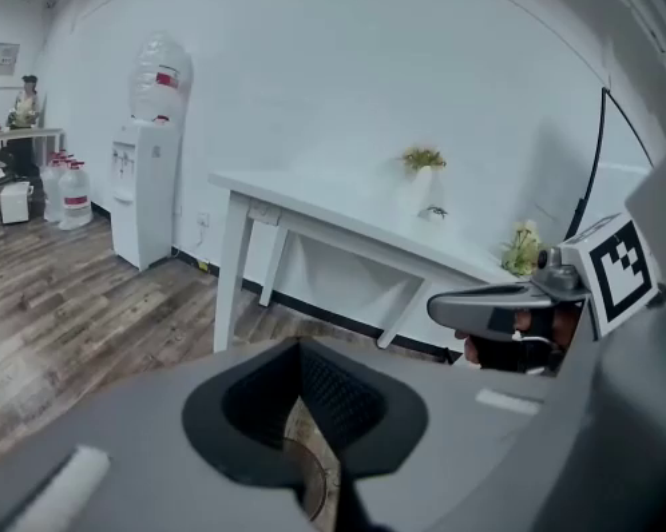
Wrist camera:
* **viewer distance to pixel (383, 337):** 118.2 cm
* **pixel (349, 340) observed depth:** 116.4 cm
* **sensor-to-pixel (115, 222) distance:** 76.1 cm
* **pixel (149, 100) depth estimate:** 53.9 cm
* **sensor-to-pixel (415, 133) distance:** 76.0 cm
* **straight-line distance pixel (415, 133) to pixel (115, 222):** 169.5 cm
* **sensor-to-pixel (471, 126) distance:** 72.1 cm
